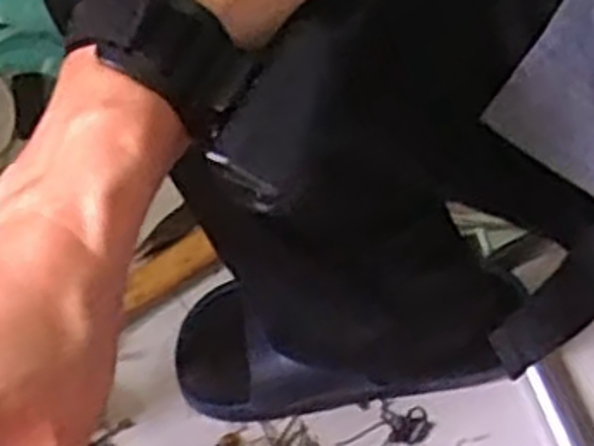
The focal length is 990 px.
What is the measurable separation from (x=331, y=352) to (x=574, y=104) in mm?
308

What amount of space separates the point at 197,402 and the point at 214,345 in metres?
0.048

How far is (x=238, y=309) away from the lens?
755 millimetres

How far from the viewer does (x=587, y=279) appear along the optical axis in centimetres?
50.7

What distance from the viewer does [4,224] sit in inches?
13.19

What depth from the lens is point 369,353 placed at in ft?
2.310

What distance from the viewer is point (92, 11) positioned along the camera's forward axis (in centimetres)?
35.5

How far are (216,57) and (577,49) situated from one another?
0.600 feet

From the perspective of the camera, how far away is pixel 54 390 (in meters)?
0.309

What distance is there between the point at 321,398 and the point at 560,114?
0.362m

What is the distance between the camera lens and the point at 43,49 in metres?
0.842

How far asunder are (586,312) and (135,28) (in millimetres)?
305

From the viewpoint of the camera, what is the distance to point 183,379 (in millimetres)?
768

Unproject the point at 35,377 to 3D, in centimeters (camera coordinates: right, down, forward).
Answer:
(-8.2, 4.8, 30.3)

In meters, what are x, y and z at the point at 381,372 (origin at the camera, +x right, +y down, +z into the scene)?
(0.061, 0.110, 0.731)

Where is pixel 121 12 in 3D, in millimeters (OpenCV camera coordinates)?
(-61, -73, 343)

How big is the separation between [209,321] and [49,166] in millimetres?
443

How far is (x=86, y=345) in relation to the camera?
31.8 centimetres
